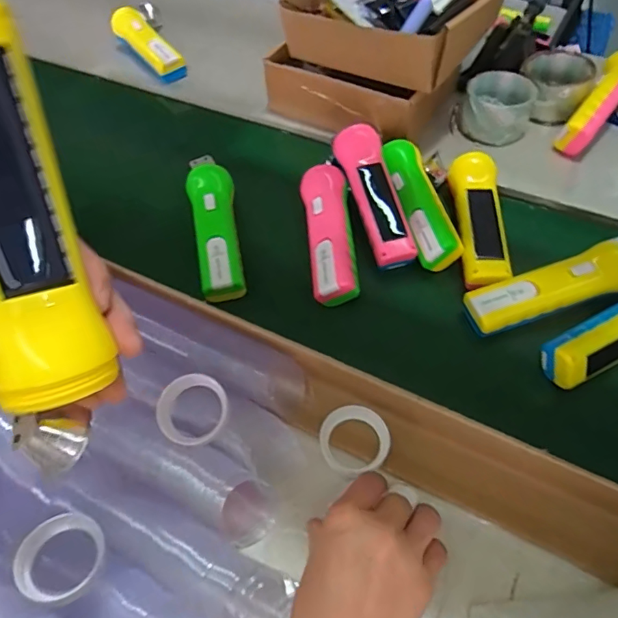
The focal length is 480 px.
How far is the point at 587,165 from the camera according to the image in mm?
581

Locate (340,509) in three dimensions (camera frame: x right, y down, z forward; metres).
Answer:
(0.020, 0.123, 0.297)

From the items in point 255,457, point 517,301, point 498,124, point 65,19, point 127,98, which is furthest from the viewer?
point 65,19

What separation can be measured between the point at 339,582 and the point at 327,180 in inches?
15.18

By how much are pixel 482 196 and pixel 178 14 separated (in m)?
0.672

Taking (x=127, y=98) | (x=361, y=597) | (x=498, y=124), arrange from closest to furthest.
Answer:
(x=361, y=597)
(x=498, y=124)
(x=127, y=98)

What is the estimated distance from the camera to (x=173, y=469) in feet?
1.225

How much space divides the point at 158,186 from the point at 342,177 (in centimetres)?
30.5

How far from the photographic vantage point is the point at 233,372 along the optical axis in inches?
15.89

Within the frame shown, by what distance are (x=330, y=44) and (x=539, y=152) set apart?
0.945 feet

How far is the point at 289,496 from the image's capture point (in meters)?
0.378

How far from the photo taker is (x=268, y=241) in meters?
0.608

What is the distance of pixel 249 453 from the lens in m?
0.386

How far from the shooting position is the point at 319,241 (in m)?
0.490

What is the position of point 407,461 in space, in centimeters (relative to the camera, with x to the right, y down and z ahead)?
(7.8, 12.1, 38.4)

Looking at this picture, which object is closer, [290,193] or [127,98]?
[290,193]

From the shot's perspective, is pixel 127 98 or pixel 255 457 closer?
pixel 255 457

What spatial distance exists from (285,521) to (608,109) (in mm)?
580

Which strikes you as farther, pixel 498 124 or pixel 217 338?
pixel 498 124

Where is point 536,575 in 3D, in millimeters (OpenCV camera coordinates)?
(159, 186, 337)

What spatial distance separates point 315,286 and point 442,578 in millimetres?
262

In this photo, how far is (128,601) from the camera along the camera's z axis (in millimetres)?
316

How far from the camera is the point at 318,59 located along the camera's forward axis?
1.959 feet
